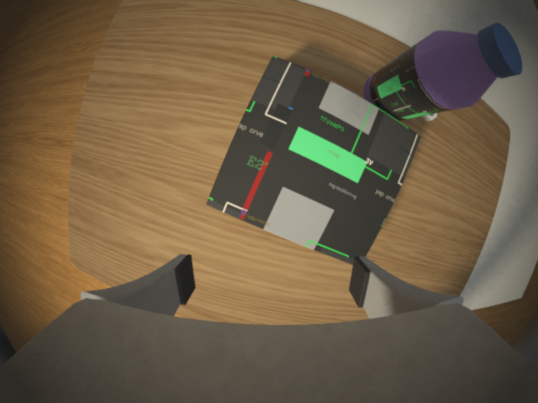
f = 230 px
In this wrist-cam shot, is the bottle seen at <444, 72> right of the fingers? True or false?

true

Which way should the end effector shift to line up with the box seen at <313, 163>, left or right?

right

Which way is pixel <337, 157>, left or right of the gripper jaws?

right

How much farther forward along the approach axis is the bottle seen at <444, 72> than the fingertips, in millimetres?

about 18 mm

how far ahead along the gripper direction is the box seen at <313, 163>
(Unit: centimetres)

about 10 cm

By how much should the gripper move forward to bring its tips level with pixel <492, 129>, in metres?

about 0.14 m

